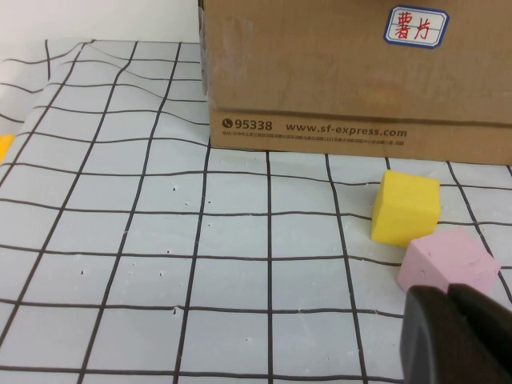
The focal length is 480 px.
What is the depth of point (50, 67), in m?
0.524
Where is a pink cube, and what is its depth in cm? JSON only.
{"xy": [442, 259], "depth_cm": 27.0}
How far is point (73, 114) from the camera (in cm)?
43.2
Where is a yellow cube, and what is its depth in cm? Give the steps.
Pixel: (408, 203)
Opposite edges: (400, 246), (414, 175)
Span in the image = √((414 − 400)² + (246 − 175)²) = 72 px
True span ≈ 4.8 cm
Distance from the camera = focal length × true span ÷ span in the image = 480 × 4.8 ÷ 72 = 32.0 cm
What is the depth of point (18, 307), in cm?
28.6
